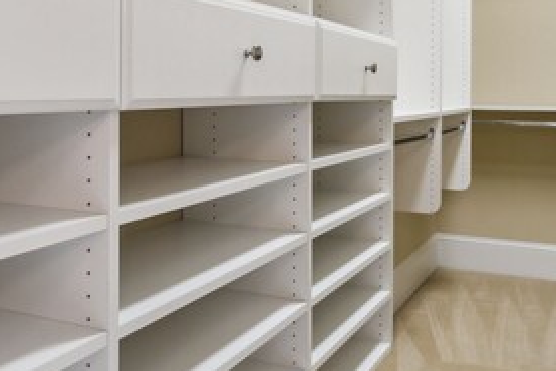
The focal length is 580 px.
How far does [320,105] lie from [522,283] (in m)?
1.90

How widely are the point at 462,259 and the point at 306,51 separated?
2.55 m

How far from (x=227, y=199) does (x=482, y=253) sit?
2.40 m

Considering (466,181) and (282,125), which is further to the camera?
(466,181)

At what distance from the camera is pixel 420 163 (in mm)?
2526

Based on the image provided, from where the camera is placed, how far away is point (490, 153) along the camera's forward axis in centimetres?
334

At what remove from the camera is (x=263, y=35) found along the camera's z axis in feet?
3.62

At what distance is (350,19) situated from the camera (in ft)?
5.98

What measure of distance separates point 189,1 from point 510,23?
2737 mm

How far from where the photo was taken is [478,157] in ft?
11.1

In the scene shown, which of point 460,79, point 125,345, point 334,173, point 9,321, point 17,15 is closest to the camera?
point 17,15

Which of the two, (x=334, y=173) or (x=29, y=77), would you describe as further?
(x=334, y=173)

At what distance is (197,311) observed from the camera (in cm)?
136

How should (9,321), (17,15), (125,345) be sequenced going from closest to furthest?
(17,15) → (9,321) → (125,345)

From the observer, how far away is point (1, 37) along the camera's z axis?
2.14 feet

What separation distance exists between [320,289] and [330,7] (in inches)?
37.1

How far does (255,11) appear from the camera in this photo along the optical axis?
107 centimetres

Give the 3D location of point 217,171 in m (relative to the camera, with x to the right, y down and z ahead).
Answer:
(-0.12, -0.04, 1.26)

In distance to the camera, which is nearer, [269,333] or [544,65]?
[269,333]

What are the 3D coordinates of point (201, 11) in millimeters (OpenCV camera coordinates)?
(-122, -286, 937)

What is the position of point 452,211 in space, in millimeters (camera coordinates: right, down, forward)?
(1064, 150, 3480)

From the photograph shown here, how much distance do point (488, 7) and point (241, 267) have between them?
2.67m

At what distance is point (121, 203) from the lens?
933 mm
